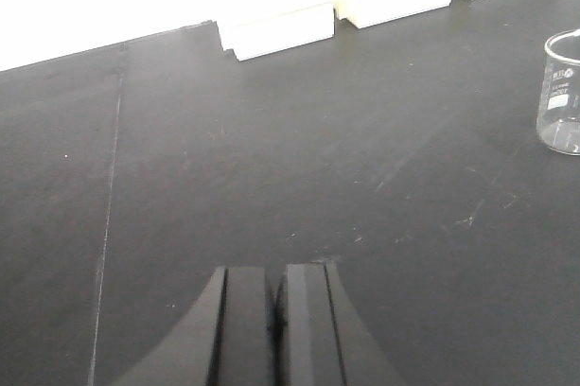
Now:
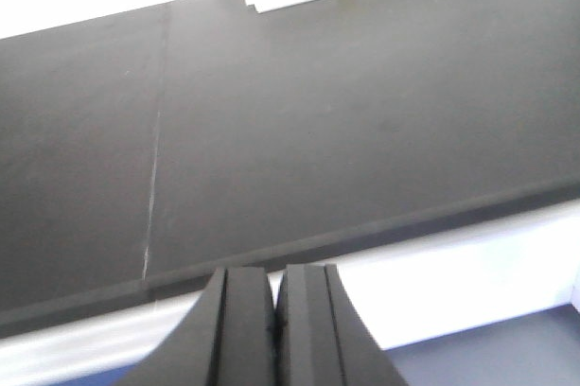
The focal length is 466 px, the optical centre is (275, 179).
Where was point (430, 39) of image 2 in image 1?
[478, 111]
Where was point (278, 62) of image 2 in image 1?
[272, 145]
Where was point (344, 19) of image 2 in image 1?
[352, 74]
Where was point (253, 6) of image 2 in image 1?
[231, 51]
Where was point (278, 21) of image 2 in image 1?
[265, 74]
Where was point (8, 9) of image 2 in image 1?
out of view
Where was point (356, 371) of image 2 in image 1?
on the gripper
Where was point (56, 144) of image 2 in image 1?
out of view
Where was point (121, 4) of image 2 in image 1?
[66, 46]
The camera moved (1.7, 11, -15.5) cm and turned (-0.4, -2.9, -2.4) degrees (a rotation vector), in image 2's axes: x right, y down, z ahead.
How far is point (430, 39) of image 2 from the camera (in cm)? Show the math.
In image 1: (478, 111)
Lens distortion: small
Corrected for the turn = (478, 111) rotated by (0.4, 2.9, 2.4) degrees = (510, 115)
Shift in x = 510 - 430 = 80 px
Pixels from centre = 510 - 275 = 235 px
Depth = (focal length * move right - pixels from centre * move ahead) / shift = (466 * 1.7 - 235 * (-15.5)) / 80 = (792.2 - (-3642.5)) / 80 = 4434.7 / 80 = 55.4 cm
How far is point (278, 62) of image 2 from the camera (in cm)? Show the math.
In image 1: (272, 145)
Lens distortion: small
Corrected for the turn = (272, 145) rotated by (0.4, 2.9, 2.4) degrees = (297, 142)
Shift in y = 142 - 62 = 80 px
Pixels from centre = 142 - 179 = -37 px
Depth = (focal length * move down - pixels from centre * move ahead) / shift = (466 * 11 - (-37) * (-15.5)) / 80 = (5126 - 573.5) / 80 = 4552.5 / 80 = 56.9 cm
